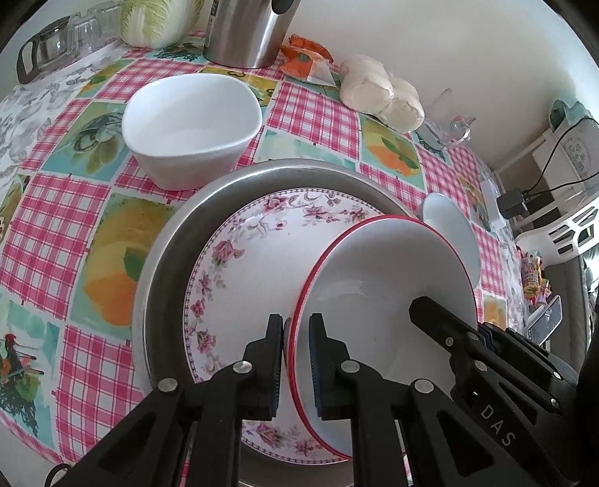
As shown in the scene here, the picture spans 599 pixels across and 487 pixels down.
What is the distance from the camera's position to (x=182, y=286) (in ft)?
0.37

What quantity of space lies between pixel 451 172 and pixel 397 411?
469 mm

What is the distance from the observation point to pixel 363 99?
30.9 cm

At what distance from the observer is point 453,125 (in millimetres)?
337

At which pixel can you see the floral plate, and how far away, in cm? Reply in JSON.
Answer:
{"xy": [256, 241], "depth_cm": 15.4}

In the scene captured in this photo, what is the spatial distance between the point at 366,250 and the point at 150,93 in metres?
0.21

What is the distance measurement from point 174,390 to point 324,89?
0.41m

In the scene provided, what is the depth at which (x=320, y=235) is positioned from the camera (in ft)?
0.59

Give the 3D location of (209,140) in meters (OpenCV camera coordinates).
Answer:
(-0.091, -0.106, 0.218)

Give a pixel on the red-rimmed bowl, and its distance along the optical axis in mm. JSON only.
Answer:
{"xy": [386, 288], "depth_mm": 141}

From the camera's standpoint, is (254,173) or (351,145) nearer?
(254,173)

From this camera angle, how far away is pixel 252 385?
0.07 meters

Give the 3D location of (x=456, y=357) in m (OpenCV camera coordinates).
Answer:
(0.077, 0.054, 0.089)

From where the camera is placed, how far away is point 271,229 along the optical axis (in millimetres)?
161

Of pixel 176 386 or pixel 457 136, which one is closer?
pixel 176 386

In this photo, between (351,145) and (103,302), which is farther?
(351,145)

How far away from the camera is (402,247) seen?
0.12 metres

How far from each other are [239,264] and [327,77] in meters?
0.33

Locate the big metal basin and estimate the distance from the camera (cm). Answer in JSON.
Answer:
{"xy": [166, 257], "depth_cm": 11.2}

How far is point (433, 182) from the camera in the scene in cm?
33.9
